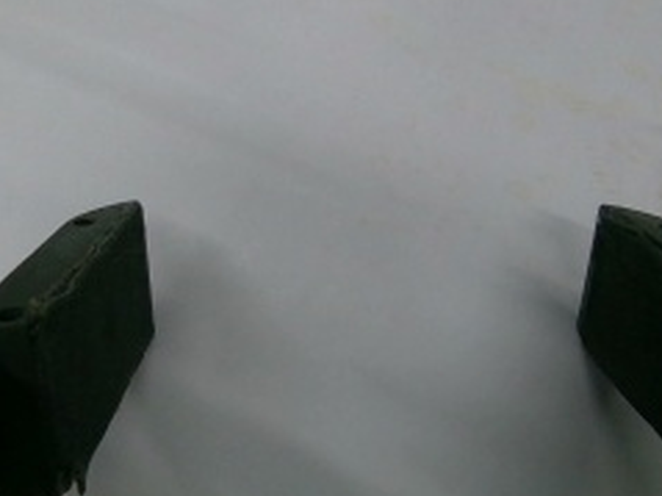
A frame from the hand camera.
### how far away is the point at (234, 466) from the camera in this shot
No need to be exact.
Roughly 9 centimeters from the viewpoint.

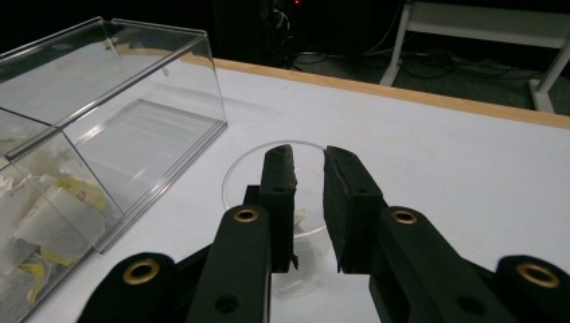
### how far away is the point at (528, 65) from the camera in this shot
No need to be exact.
Roughly 171 centimeters from the viewpoint.

